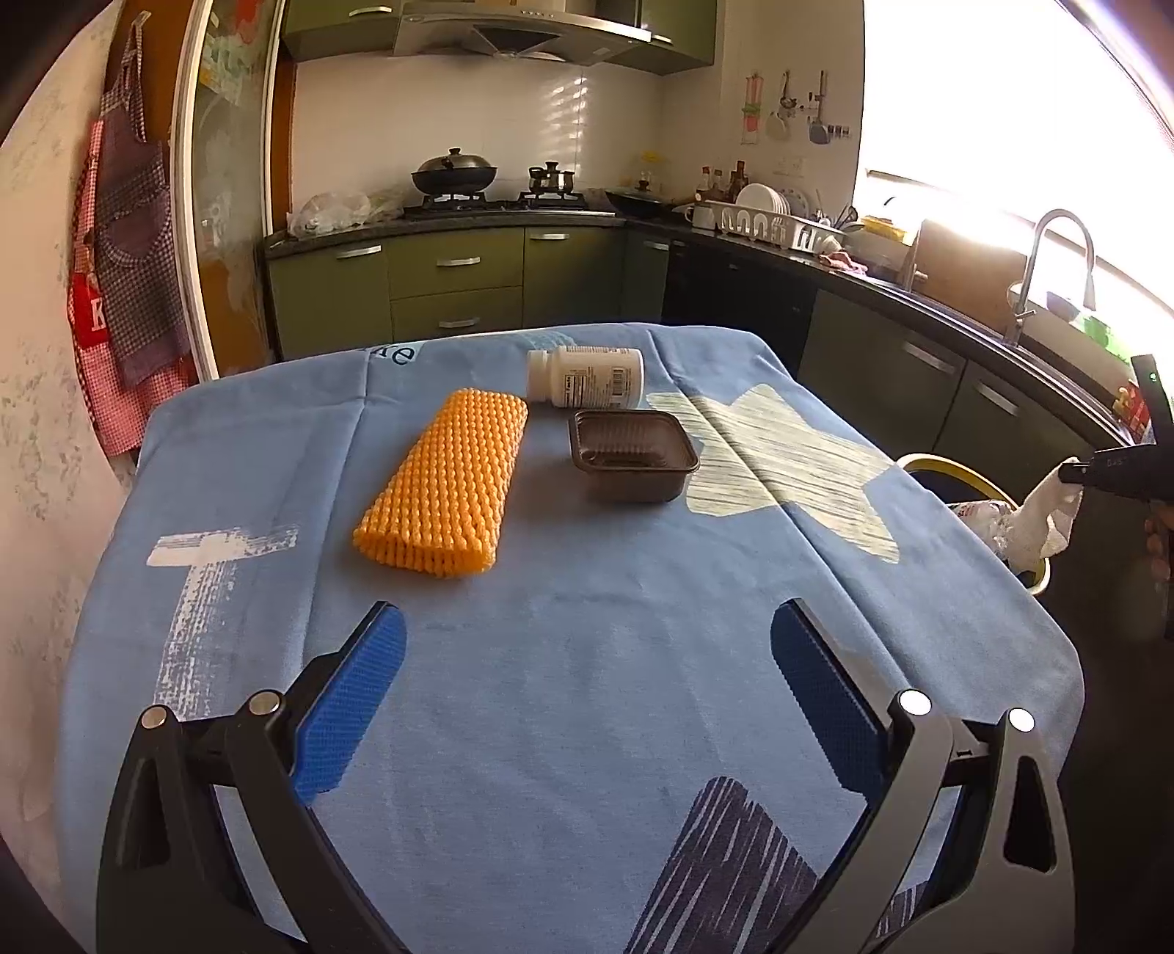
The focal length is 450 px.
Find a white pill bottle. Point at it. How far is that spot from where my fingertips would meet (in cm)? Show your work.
Where the fingertips would meet: at (582, 601), depth: about 13.1 cm
White pill bottle: at (587, 377), depth: about 31.1 cm
Forward = object depth - fingertip depth = 31.1 - 13.1 = 18.0 cm
Right of the fingertips: about 0.3 cm
Down from the fingertips: about -10.9 cm
Straight-line distance = sqrt(forward^2 + right^2 + down^2) = sqrt(18.0^2 + 0.3^2 + (-10.9)^2) = 21.0 cm
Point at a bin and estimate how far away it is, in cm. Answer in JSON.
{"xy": [954, 470], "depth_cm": 41.7}
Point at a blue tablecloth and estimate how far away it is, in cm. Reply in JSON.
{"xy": [587, 587], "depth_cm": 20.2}
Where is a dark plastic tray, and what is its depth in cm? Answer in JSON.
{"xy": [629, 451], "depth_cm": 26.2}
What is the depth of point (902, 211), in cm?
99.5
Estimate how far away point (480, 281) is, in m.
1.387
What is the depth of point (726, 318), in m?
1.169
